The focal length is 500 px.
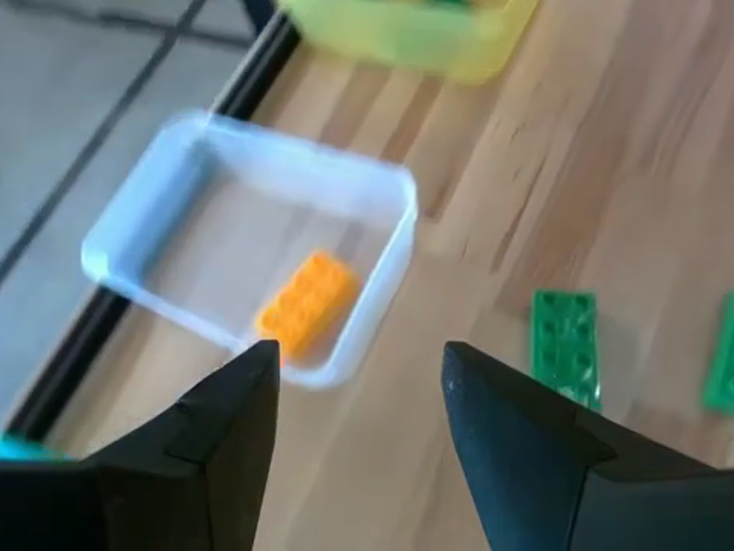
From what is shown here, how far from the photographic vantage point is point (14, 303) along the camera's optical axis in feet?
4.876

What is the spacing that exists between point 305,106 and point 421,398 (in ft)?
0.811

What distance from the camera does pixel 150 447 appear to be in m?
0.059

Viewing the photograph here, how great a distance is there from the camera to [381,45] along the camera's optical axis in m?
0.376

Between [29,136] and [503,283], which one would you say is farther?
[29,136]

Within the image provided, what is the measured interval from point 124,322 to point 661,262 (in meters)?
0.347

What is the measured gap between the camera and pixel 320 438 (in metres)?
0.287

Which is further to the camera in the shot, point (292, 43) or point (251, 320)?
point (292, 43)

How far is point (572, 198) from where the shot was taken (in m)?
0.318

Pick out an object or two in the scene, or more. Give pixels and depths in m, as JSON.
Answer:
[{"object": "orange-yellow block", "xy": [308, 300], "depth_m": 0.300}]

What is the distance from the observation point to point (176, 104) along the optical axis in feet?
5.681

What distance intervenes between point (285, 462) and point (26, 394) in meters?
0.192

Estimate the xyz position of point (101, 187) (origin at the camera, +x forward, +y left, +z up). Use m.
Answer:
(1.635, 0.917, 0.304)

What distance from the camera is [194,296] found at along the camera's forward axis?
1.123 ft

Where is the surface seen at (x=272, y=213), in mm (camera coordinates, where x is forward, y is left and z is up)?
(356, 69, 45)

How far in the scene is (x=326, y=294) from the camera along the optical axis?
0.300 meters

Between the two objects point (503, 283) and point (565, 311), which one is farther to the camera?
point (503, 283)

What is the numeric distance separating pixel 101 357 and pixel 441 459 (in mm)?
243
